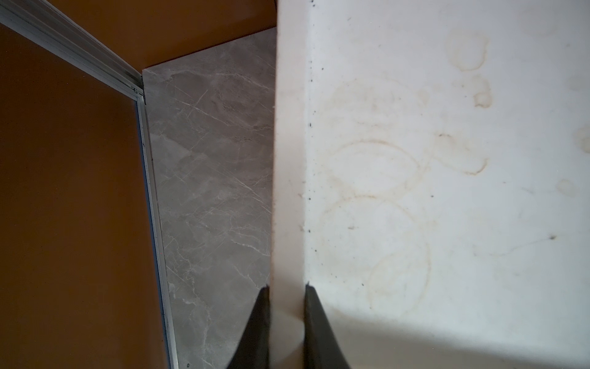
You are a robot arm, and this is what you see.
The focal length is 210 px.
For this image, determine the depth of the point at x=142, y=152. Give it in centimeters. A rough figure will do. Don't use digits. forty-two centimetres
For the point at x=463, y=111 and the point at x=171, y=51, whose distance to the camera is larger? the point at x=171, y=51
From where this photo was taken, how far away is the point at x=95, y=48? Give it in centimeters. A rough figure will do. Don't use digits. thirty-six centimetres
